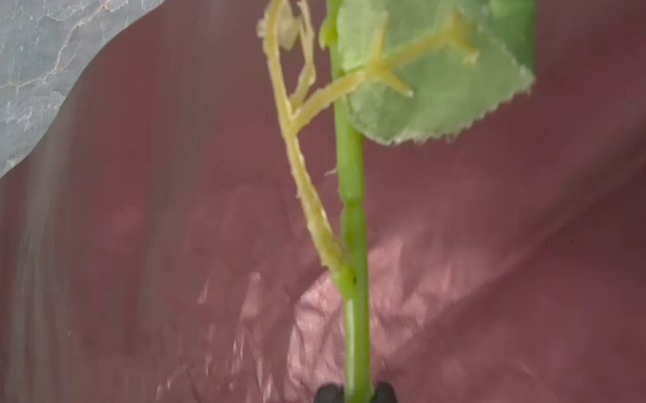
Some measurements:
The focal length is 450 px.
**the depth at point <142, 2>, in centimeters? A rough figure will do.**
The depth is 33 centimeters.

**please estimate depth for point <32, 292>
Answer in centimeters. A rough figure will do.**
Somewhere near 34 centimeters.

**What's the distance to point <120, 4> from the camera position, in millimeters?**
It's about 340 millimeters away.

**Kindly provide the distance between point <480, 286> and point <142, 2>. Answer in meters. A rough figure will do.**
Approximately 0.30 meters.

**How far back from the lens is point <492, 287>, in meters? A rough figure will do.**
I'd say 0.18 meters.

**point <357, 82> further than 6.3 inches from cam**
no

